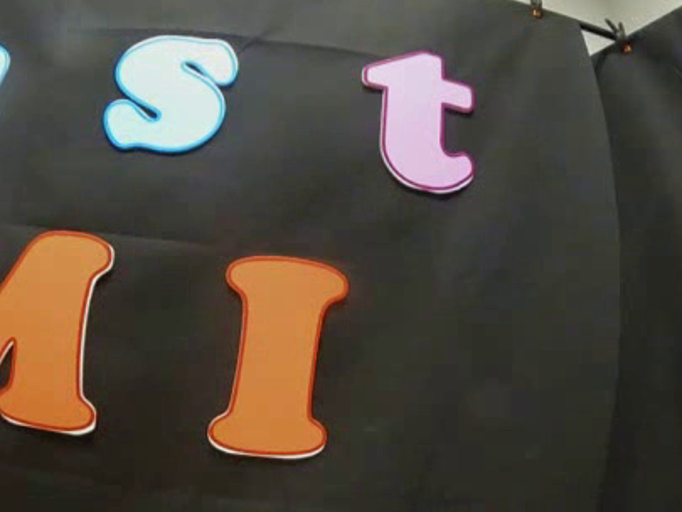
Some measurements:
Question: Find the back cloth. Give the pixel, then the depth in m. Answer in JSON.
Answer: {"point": [504, 364], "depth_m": 0.81}

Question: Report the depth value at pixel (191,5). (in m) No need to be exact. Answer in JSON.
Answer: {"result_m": 0.85}

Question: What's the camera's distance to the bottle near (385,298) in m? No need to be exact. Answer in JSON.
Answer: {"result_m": null}

